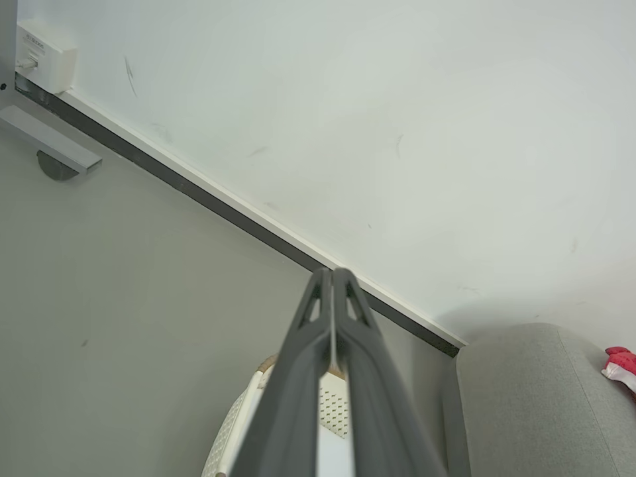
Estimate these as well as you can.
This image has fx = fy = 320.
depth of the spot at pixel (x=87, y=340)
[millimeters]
455 millimeters
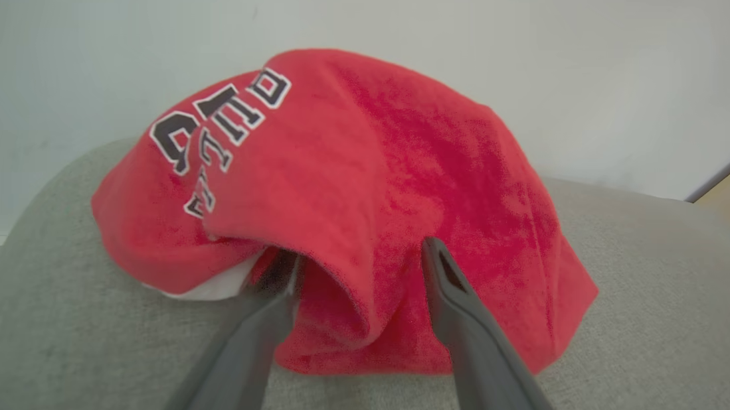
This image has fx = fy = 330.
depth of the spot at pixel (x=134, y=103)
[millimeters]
299 millimeters
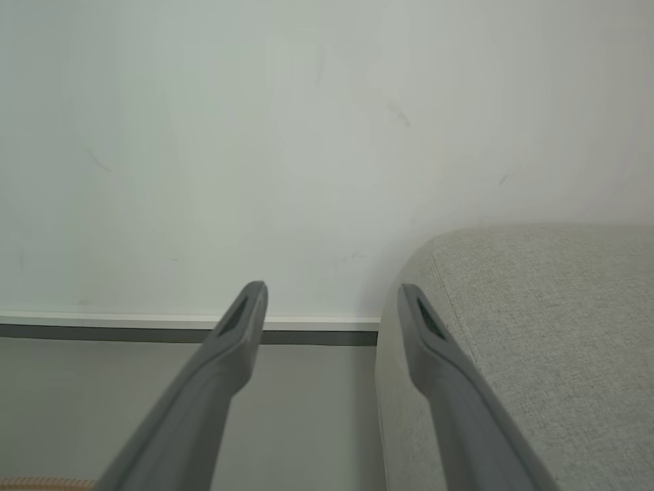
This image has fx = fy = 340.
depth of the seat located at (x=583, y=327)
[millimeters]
214 millimeters
